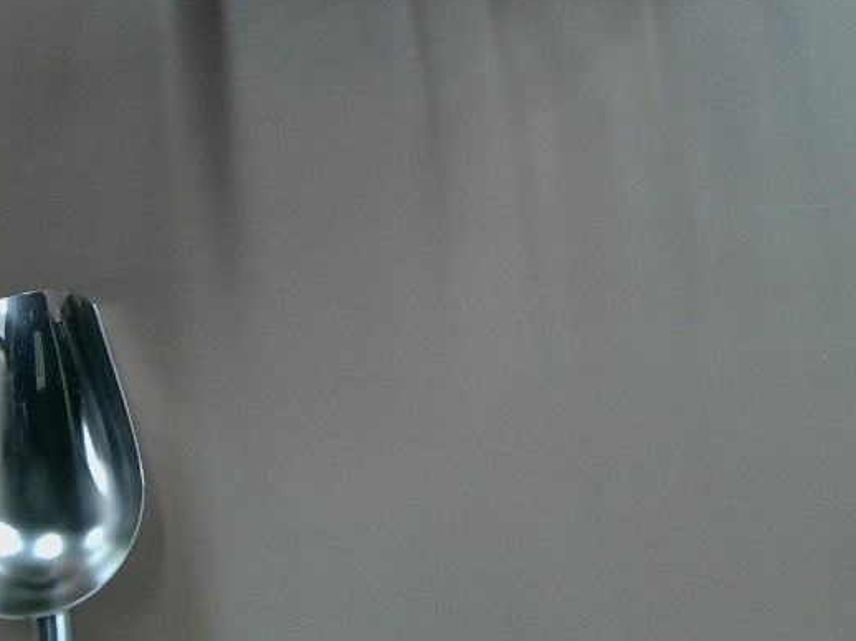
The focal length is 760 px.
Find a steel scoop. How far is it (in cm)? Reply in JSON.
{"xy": [33, 466], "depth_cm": 34.7}
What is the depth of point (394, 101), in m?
0.395
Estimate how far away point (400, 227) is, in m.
0.391
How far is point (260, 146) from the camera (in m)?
0.391
